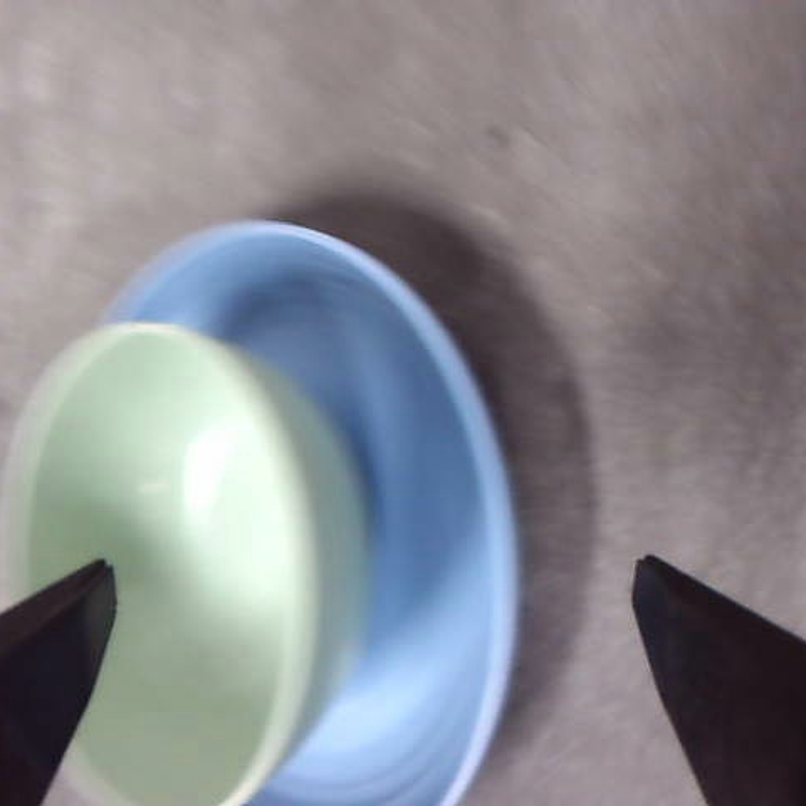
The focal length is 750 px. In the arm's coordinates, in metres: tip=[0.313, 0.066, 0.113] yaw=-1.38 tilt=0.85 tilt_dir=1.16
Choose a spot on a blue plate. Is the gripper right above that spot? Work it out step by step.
Blue plate: pixel (282, 293)
Spot straight below the gripper: (644, 538)
Gap right in the image ≈ -0.111 m
Gap up in the image ≈ 0.074 m
Image right, in the arm's axes = (cos(yaw), sin(yaw)) = (cos(-1.38), sin(-1.38)) = (0.190, -0.982)
Image up, in the arm's axes = (-sin(yaw), cos(yaw)) = (0.982, 0.190)
Move = gap right · image right + gap up · image up = -0.111 · (0.190, -0.982) + 0.074 · (0.982, 0.190) = (0.052, 0.123) m
Goal = tip + move = (0.313, 0.066) + (0.052, 0.123) = (0.365, 0.189) m
Distance to move = √(0.052² + 0.123²) = 0.134 m
Lined up (within 0.02 m)? 0.134 ≥ 0.02, so no
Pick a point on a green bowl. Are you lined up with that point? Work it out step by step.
Green bowl: pixel (167, 457)
Spot straight below the gripper: (644, 538)
Gap right in the image ≈ -0.147 m
Gap up in the image ≈ 0.018 m
Image right, in the arm's axes = (cos(yaw), sin(yaw)) = (cos(-1.38), sin(-1.38)) = (0.190, -0.982)
Image up, in the arm's axes = (-sin(yaw), cos(yaw)) = (0.982, 0.190)
Move = gap right · image right + gap up · image up = -0.147 · (0.190, -0.982) + 0.018 · (0.982, 0.190) = (-0.010, 0.148) m
Goal = tip + move = (0.313, 0.066) + (-0.010, 0.148) = (0.303, 0.214) m
Distance to move = √((-0.010)² + 0.148²) = 0.148 m
Lined up (within 0.02 m)? 0.148 ≥ 0.02, so no
